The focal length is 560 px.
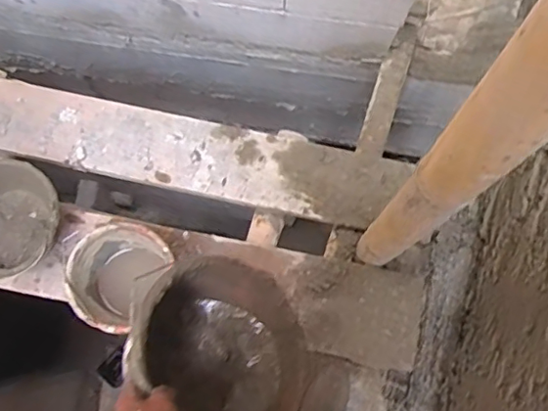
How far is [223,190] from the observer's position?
1.39 metres

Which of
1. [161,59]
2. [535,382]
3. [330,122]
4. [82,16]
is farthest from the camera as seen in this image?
[330,122]

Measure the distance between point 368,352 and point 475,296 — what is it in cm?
32.4

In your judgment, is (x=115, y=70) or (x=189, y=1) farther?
(x=115, y=70)

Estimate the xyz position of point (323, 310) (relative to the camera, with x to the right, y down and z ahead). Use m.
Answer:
(0.118, 0.252, 1.339)

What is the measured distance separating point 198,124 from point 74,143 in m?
0.31

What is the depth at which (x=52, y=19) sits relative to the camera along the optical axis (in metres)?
1.62

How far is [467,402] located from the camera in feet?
4.25

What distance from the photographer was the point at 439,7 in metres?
1.60

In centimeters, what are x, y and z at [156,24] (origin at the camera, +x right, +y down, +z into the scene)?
(-33.2, -50.8, 155.8)

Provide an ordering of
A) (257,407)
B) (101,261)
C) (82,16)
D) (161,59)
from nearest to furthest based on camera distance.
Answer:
(257,407)
(101,261)
(82,16)
(161,59)

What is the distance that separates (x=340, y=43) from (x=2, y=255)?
1.03 metres

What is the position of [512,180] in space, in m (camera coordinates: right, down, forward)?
(0.580, -0.061, 1.370)

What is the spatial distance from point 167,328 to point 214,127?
719 mm

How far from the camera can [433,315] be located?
5.760 ft

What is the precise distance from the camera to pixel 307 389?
1254 millimetres

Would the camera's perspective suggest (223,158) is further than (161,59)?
No

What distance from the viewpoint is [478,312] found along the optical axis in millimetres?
1378

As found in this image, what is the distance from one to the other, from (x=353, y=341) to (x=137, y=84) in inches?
49.36

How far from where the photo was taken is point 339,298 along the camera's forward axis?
1.34m

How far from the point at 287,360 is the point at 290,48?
107.6 centimetres

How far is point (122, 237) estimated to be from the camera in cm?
126.9

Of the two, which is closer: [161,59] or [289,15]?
[289,15]
